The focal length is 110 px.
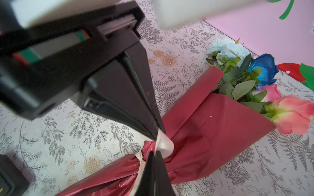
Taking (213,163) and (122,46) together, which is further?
(213,163)

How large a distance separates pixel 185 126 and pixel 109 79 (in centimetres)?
18.0

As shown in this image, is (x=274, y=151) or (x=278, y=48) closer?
(x=274, y=151)

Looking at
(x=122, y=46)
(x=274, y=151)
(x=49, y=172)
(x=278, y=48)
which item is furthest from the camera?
(x=278, y=48)

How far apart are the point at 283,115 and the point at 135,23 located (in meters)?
0.32

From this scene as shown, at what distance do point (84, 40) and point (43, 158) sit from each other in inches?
10.89

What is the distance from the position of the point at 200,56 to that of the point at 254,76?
0.489ft

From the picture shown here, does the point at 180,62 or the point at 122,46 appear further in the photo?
the point at 180,62

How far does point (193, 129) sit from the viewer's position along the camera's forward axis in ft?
0.67

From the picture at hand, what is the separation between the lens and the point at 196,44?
1.203 ft

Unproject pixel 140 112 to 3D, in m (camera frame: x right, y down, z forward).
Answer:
(-0.011, 0.012, 0.080)

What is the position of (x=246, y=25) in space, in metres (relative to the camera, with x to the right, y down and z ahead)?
(0.298, -0.216, 0.361)

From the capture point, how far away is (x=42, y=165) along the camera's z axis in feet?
0.68

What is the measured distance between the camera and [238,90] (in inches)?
9.28

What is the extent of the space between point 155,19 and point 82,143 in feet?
1.44

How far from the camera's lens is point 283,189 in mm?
201

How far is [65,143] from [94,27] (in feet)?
0.84

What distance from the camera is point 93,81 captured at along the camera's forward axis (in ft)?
0.18

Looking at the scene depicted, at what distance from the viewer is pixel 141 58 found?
3.13 inches

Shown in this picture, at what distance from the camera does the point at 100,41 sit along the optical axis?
0.06m

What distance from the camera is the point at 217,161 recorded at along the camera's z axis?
0.18m

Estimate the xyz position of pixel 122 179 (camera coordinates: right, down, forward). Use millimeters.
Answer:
(-49, 118, 165)

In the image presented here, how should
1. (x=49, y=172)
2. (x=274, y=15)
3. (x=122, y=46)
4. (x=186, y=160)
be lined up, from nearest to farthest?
1. (x=122, y=46)
2. (x=186, y=160)
3. (x=49, y=172)
4. (x=274, y=15)
